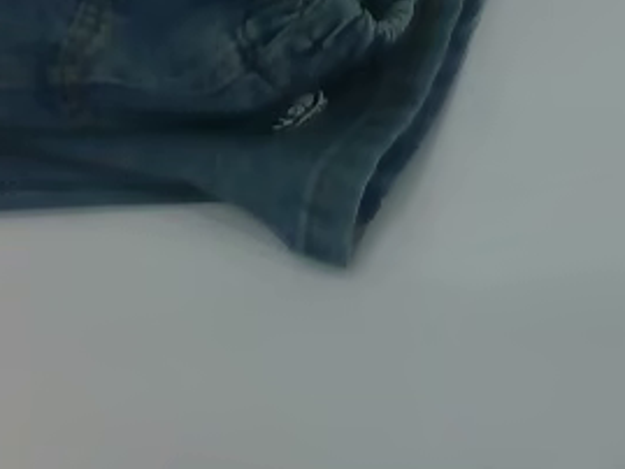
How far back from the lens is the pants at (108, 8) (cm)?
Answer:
53.6 cm
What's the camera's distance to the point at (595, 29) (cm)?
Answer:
51.8 cm
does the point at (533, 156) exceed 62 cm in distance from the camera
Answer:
No
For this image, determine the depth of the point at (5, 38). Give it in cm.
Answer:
54.7 cm
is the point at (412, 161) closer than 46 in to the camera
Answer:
Yes
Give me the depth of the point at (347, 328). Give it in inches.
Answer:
18.4 in
